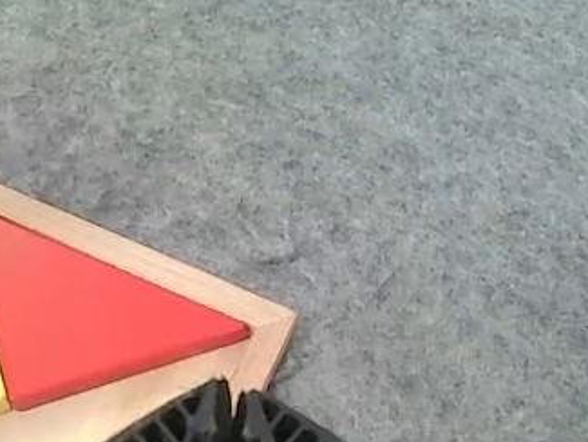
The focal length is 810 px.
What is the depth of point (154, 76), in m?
0.293
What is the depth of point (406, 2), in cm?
32.6
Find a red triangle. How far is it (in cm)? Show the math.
Position in the image: (78, 325)
Endpoints: (47, 401), (106, 265)
Size in pixels = √((106 − 47)² + (401 − 265)²) = 148 px
Actual size ≈ 4.3 cm
Depth = focal length × actual size ÷ size in pixels = 810 × 4.3 ÷ 148 = 23.5 cm
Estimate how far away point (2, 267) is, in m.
0.240
